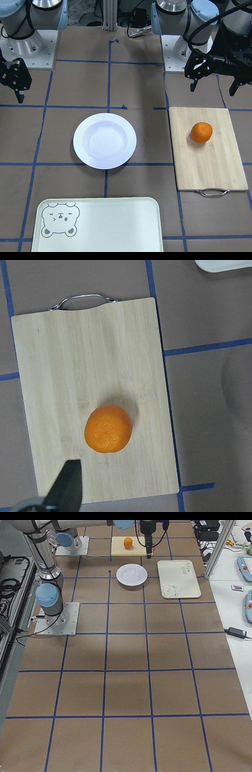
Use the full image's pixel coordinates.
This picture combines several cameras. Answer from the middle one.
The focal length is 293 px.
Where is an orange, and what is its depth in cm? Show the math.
Position in the image: (108, 427)
Opposite edges: (84, 428), (132, 428)
Apparent size = 132 - 84 = 48 px
True size: about 7.0 cm
Depth = focal length * true size / apparent size = 293 * 7.0 / 48 = 42.7 cm
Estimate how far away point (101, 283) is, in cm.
48.7
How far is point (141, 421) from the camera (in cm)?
48.8
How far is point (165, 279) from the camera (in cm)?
48.4
